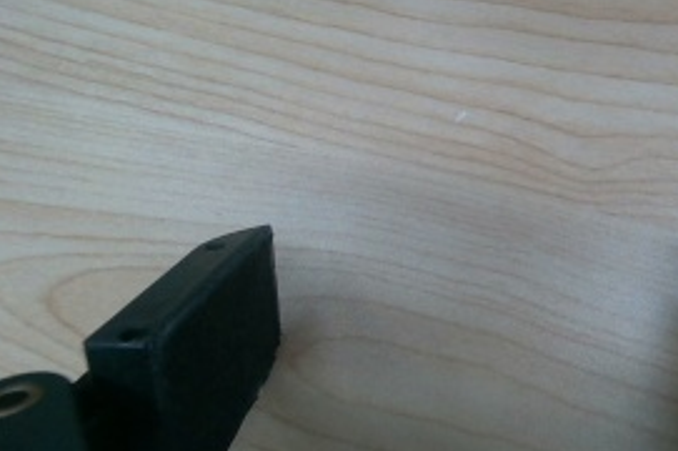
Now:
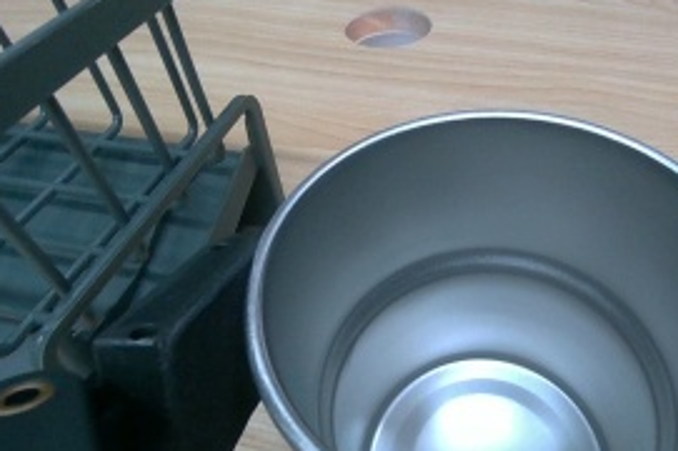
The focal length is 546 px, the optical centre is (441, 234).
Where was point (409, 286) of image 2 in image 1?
out of view
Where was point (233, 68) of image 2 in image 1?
out of view
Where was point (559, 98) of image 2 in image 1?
out of view
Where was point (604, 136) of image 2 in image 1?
out of view
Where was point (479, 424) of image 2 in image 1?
out of view
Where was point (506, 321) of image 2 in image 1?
out of view
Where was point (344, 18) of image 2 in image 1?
out of view
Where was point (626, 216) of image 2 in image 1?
out of view
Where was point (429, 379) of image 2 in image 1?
out of view
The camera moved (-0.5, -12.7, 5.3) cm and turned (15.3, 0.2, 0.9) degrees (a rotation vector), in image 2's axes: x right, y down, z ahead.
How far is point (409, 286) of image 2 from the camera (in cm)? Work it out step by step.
Same point in image 1: out of view, so can't triangulate
Depth by eye ≈ 11.5 cm
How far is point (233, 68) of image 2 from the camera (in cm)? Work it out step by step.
Same point in image 1: out of view, so can't triangulate
Depth by eye ≈ 28.5 cm
